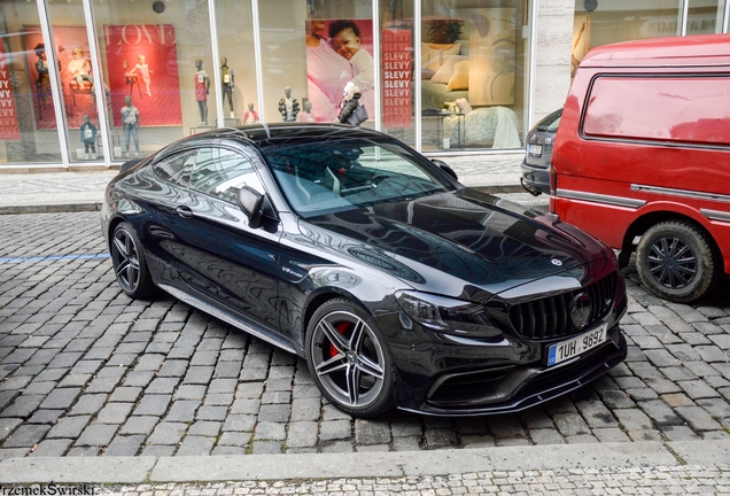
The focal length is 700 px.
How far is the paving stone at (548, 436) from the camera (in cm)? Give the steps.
Opposite edges: (530, 437), (561, 435)
True span ≈ 17.1 cm
Span in the image = sqrt((561 - 530)^2 + (437 - 435)^2) = 31 px
Distance from the camera = focal length * true span / span in the image = 700 * 17.1 / 31 = 386.1 cm
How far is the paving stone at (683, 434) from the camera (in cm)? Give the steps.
Opposite edges: (662, 427), (699, 438)
True span ≈ 21.7 cm
Span in the image = sqrt((699 - 662)^2 + (438 - 427)^2) = 39 px
Distance from the camera = focal length * true span / span in the image = 700 * 21.7 / 39 = 389.5 cm
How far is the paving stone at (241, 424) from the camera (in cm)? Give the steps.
Opposite edges: (224, 422), (255, 423)
True span ≈ 17.8 cm
Span in the image = sqrt((255 - 224)^2 + (423 - 422)^2) = 31 px
Distance from the camera = focal length * true span / span in the image = 700 * 17.8 / 31 = 401.9 cm
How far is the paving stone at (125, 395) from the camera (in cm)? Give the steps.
Opposite edges: (108, 400), (141, 388)
True span ≈ 22.4 cm
Span in the image = sqrt((141 - 108)^2 + (400 - 388)^2) = 35 px
Distance from the camera = focal length * true span / span in the image = 700 * 22.4 / 35 = 448.0 cm
